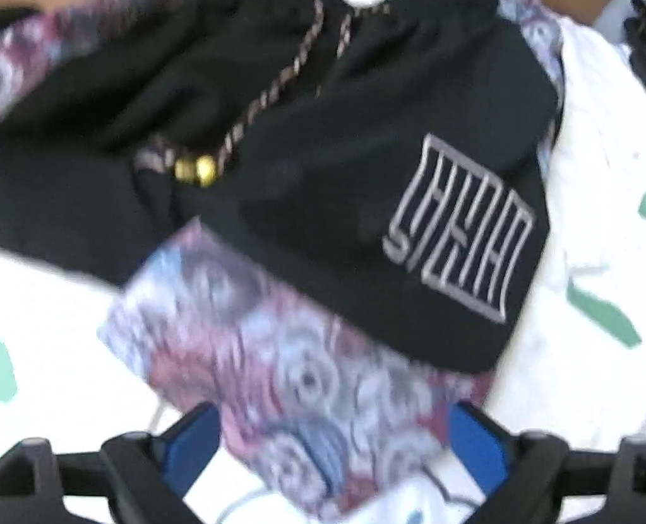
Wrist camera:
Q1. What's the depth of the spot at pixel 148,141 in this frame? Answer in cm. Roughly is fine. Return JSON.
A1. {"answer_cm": 26}

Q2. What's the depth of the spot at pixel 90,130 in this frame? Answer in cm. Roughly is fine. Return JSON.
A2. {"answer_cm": 25}

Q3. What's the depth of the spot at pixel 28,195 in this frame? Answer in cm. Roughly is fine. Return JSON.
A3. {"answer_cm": 23}

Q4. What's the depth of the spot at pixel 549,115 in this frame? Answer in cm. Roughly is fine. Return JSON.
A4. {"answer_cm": 29}

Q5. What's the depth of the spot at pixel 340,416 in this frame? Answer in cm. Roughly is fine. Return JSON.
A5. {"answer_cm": 21}

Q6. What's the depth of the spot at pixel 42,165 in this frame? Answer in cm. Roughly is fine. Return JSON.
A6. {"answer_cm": 24}

